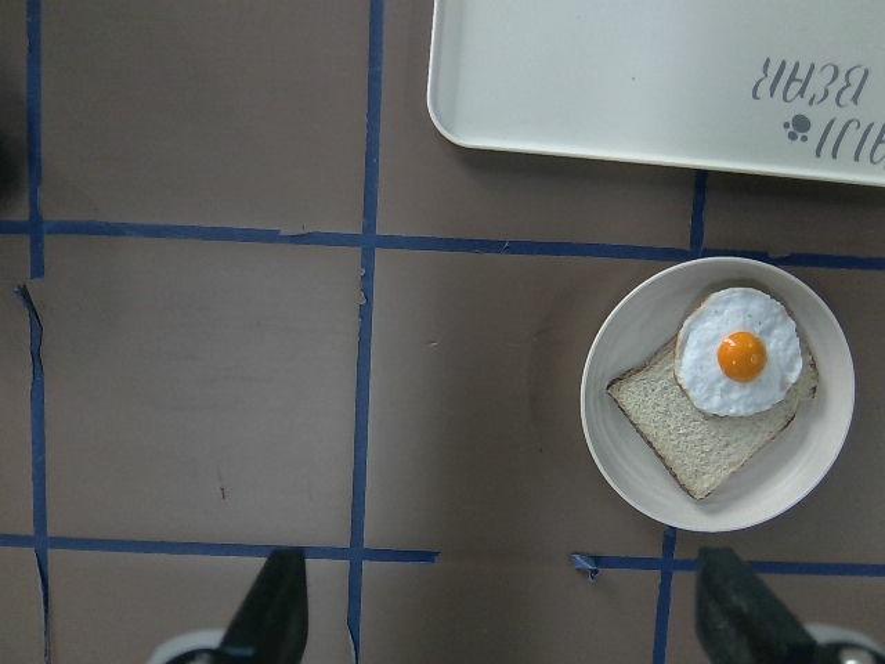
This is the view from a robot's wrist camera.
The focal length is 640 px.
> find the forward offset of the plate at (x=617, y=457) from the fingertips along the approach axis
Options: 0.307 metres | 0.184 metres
0.307 metres
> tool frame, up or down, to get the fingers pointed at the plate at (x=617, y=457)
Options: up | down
down
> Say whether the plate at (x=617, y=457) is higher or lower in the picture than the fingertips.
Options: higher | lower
higher
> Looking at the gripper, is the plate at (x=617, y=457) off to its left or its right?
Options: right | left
right
